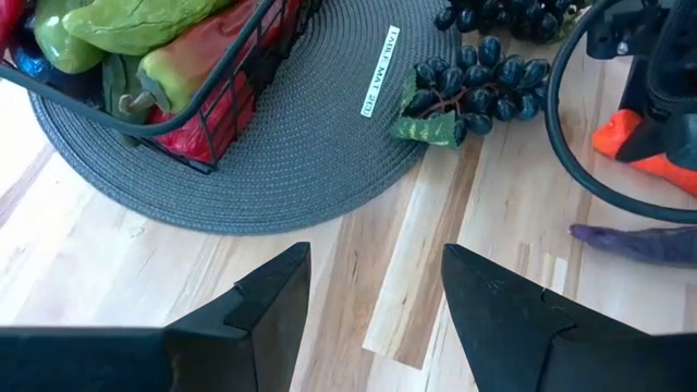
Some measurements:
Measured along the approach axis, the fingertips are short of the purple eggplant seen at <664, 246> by 14.2 centimeters.
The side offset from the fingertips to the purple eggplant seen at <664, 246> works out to 22.9 centimeters right.
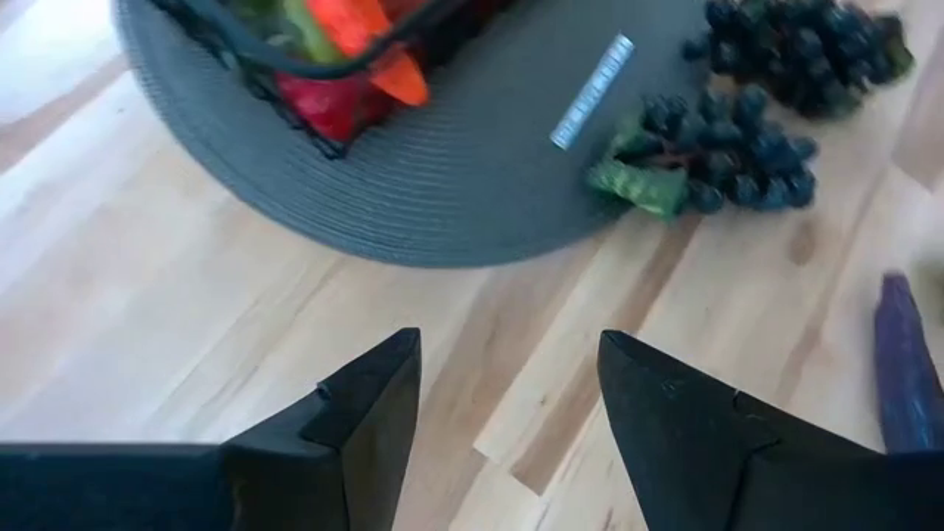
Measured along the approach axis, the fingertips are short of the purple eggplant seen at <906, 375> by 13.7 centimeters.
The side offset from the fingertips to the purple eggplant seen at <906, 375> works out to 23.6 centimeters right.
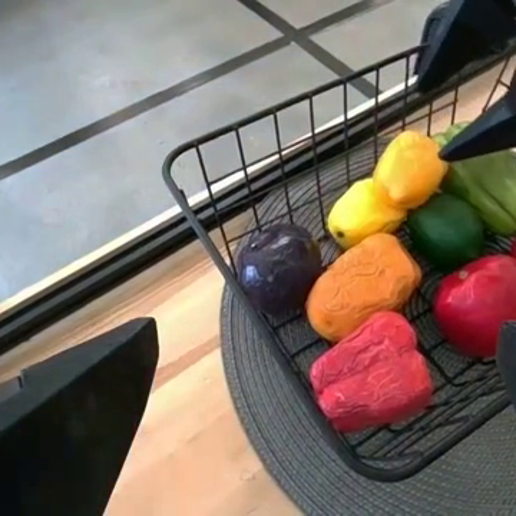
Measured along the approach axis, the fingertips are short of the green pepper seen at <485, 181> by 25.6 centimeters.
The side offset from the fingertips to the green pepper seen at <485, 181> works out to 13.3 centimeters right.
